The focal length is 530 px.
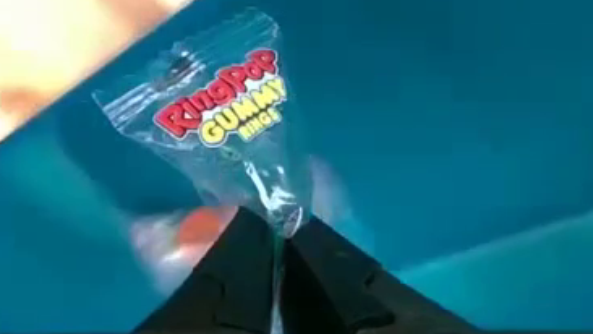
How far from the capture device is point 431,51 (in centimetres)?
13.1

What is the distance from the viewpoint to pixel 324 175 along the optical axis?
157mm

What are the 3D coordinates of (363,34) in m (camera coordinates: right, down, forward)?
(0.016, -0.032, 0.130)

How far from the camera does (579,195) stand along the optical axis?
15.1cm

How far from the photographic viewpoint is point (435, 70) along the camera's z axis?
0.134 m

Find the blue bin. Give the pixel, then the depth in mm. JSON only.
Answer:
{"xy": [543, 86], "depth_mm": 133}

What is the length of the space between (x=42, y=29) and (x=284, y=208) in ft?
0.299

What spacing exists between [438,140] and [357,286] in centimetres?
8.3

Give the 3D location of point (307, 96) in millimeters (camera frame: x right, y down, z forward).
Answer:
(2, -19, 142)

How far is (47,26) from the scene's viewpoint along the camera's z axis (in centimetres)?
13.8

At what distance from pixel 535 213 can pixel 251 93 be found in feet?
0.306

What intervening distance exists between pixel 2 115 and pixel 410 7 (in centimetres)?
12.9

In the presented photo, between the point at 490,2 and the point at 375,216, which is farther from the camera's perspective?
the point at 375,216

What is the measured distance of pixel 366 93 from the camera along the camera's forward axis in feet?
0.458

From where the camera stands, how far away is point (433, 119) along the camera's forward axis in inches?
5.59

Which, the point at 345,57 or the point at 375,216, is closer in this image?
the point at 345,57

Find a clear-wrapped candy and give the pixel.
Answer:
[217,101]

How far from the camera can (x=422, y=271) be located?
0.174 m
